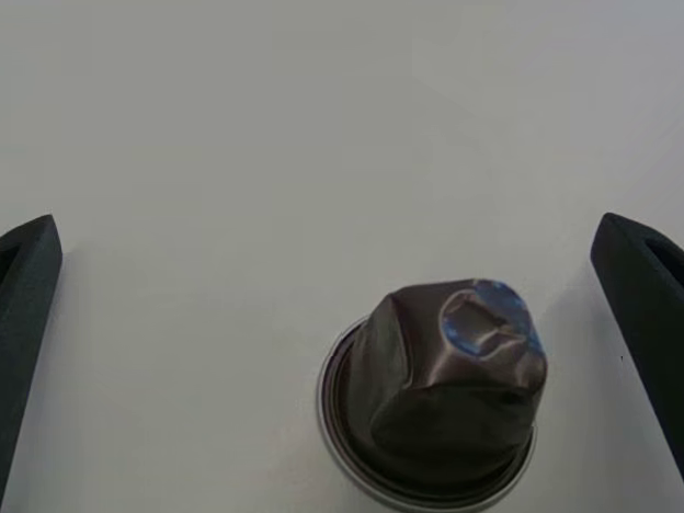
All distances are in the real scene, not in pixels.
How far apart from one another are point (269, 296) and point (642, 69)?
113 mm

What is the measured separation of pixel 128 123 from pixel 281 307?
5.9cm

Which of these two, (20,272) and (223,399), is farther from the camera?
(223,399)

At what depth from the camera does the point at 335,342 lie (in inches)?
4.95

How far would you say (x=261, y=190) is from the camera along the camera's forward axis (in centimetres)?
14.8

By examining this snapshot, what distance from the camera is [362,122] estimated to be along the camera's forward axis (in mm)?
162

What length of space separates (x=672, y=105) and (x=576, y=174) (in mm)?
36

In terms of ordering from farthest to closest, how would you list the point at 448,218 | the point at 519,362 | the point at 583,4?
the point at 583,4
the point at 448,218
the point at 519,362

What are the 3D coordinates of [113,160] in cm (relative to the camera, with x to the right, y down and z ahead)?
(-4.9, -2.1, 14.9)

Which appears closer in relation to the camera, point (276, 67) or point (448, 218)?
point (448, 218)

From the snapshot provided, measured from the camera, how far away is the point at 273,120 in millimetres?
160

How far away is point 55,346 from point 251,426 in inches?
1.52

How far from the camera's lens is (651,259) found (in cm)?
10.7

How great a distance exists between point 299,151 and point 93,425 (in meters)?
0.073

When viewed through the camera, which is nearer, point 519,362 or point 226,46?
point 519,362

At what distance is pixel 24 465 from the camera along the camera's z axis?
0.110m

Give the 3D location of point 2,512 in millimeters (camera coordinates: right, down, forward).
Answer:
(-53, 40, 106)

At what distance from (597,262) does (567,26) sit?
0.290ft

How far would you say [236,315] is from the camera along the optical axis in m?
0.130

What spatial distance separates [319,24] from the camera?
181 millimetres

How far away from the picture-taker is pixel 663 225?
0.500 ft

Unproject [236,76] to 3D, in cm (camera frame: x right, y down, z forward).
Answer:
(-2.6, -4.3, 16.7)

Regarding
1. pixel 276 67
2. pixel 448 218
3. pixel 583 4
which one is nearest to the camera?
pixel 448 218
